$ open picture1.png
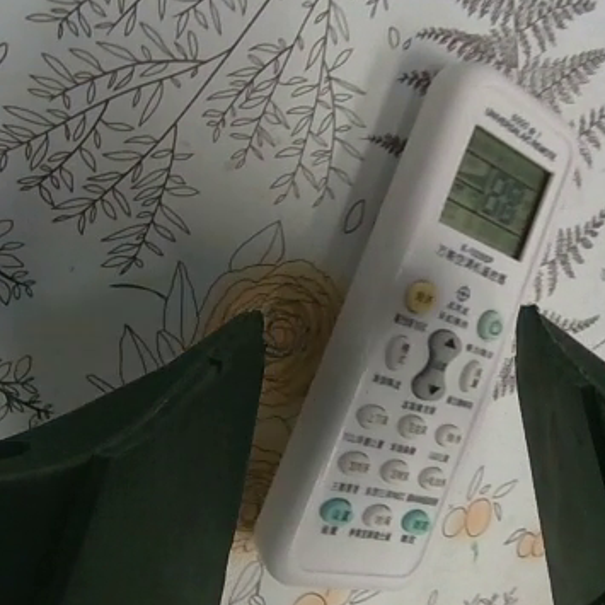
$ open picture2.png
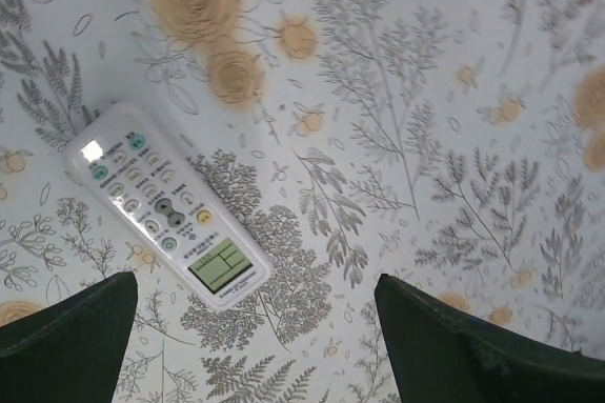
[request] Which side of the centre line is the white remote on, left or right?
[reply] left
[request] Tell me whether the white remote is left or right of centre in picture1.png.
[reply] right
